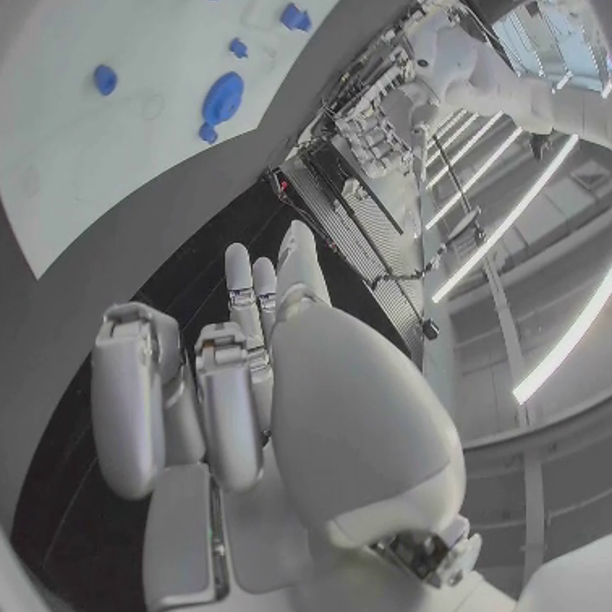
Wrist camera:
> Along the viewing direction, how far away is point <473, 423>, in feet? Just the number.
6.4
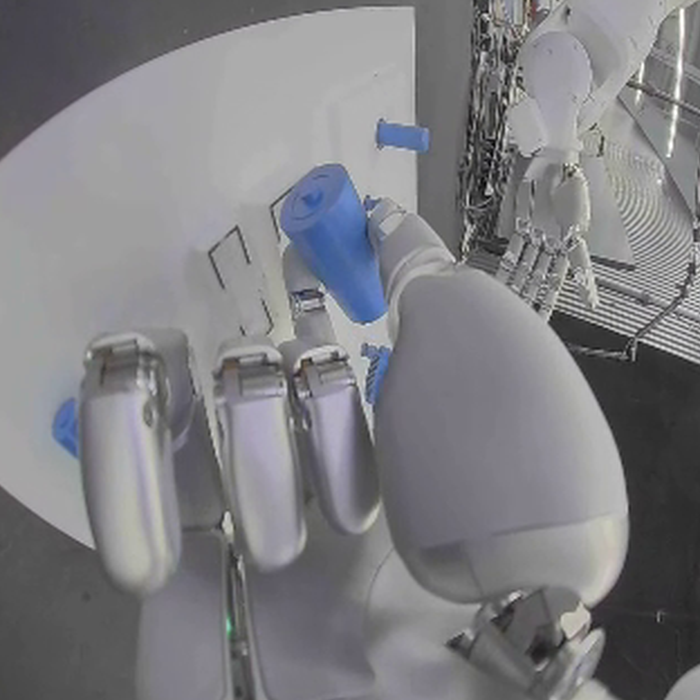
> Along the viewing direction, how far away is point <196, 106>, in feet? Just the number.
0.3
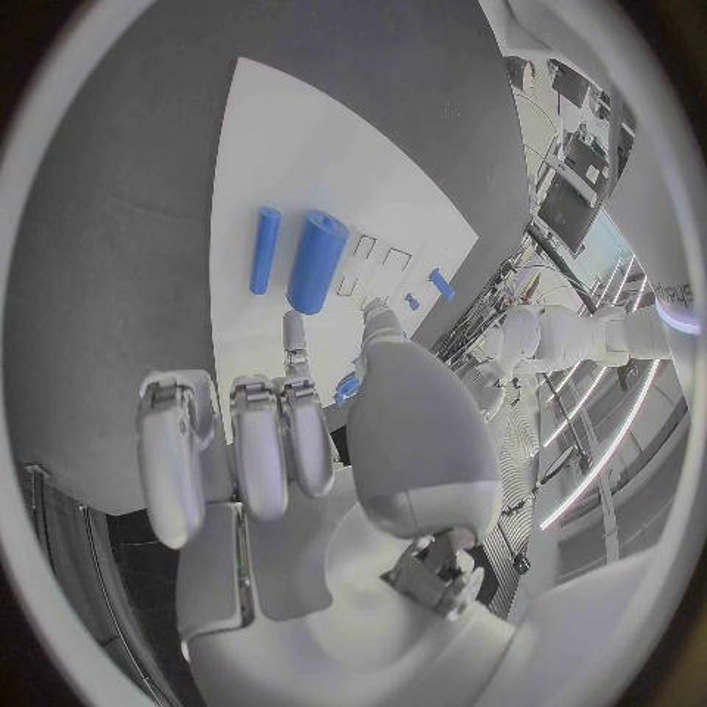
> Along the viewing direction, how far away is point <287, 270>, in feet? Just the number.
0.5
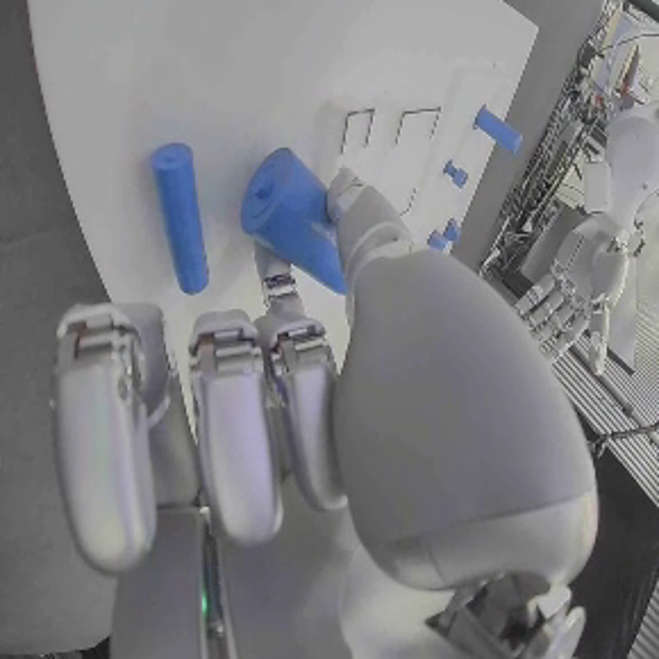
> Along the viewing direction, how far away is point <455, 164>, in feet? Just the number.
0.8
